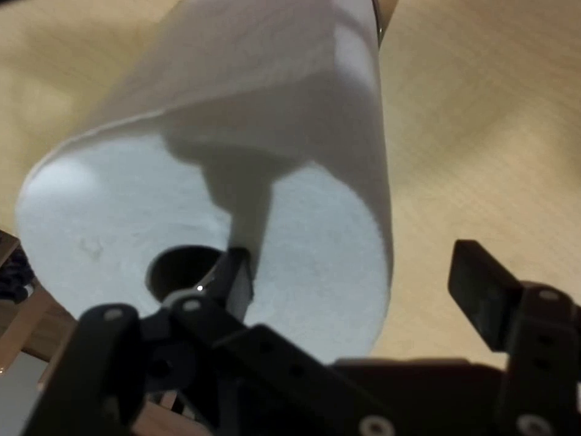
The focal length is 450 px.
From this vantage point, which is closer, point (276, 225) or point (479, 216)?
point (276, 225)

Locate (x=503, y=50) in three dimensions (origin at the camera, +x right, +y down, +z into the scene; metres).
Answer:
(0.174, -0.137, 0.376)

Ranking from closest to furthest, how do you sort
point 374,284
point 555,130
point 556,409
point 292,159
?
1. point 556,409
2. point 292,159
3. point 374,284
4. point 555,130

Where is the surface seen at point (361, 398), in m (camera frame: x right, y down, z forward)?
(0.012, 0.030, 0.076)

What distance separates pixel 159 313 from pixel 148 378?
0.016 m

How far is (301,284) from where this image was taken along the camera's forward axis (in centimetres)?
16.3

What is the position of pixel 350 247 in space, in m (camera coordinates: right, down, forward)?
(0.020, 0.010, 0.151)

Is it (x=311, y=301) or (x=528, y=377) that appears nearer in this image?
(x=528, y=377)

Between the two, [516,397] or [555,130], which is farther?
[555,130]

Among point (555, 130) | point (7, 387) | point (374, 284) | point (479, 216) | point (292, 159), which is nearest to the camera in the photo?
point (292, 159)

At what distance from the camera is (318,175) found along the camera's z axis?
136mm

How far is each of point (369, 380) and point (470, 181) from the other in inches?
16.05

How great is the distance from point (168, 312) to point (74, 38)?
40.8 cm

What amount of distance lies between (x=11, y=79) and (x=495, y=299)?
1.666 feet

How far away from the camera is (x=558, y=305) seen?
0.121 metres

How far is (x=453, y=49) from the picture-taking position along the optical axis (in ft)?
1.249

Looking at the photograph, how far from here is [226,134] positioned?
13.3 centimetres

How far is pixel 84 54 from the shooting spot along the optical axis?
43.1 cm

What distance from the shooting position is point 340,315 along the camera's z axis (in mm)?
171

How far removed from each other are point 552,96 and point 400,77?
0.421 feet

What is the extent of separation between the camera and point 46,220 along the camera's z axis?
0.510ft

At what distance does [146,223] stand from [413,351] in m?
0.575

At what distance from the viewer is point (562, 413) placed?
7.5cm
